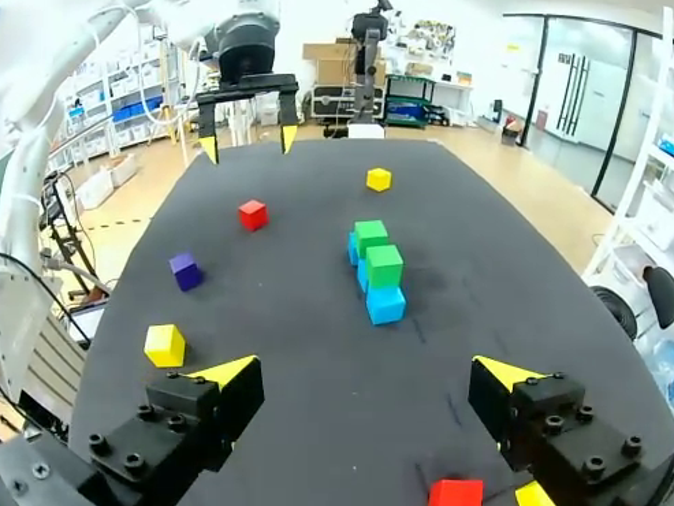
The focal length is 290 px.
Question: Reading this photo right to left, which comes first, the blue cube at (x=387, y=304) or the purple cube at (x=183, y=265)?
[1] the blue cube [2] the purple cube
Answer: 1

Question: Which of the yellow cube at (x=166, y=343) or the red cube at (x=253, y=211) could a straight wire from the camera reach only using the longer length?
[1] the yellow cube [2] the red cube
Answer: 2

Question: Would it be wrong to deny that the purple cube at (x=183, y=265) is to the right of the blue cube at (x=387, y=304), from the camera's perspective?
[1] no [2] yes
Answer: 1

Question: Reading the picture like a line of English text, which of the red cube at (x=253, y=211) or the green cube at (x=384, y=259) would you reach first?
[1] the green cube [2] the red cube
Answer: 2

Question: Suppose the photo is turned upside down. Does the purple cube at (x=183, y=265) end up nearer the bottom than the yellow cube at (x=166, y=343)?
[1] no [2] yes
Answer: 2

